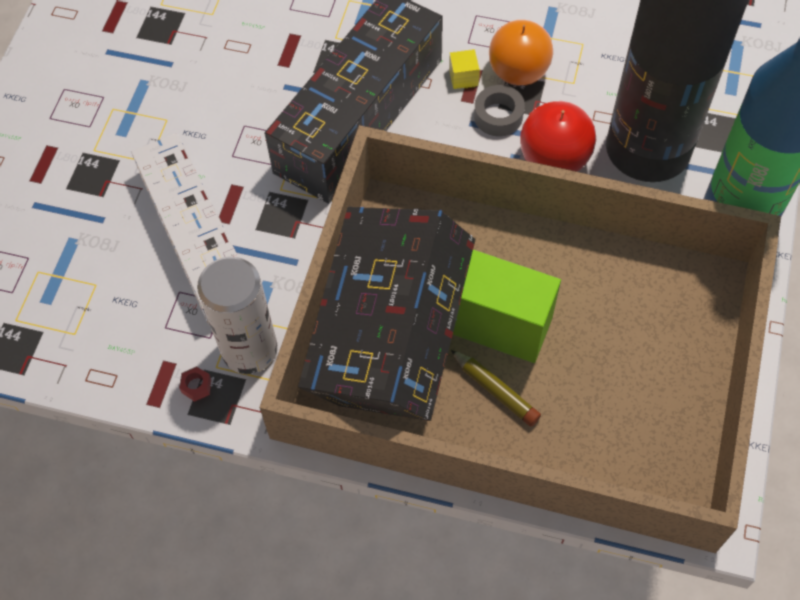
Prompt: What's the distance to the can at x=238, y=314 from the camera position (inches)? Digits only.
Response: 37.0

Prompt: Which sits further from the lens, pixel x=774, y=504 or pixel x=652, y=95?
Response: pixel x=774, y=504

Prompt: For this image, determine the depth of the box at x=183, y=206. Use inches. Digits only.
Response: 42.9

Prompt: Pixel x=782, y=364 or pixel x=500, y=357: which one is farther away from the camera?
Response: pixel x=782, y=364

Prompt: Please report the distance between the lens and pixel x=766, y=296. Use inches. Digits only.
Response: 39.1

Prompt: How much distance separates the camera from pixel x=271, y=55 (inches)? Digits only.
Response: 48.1

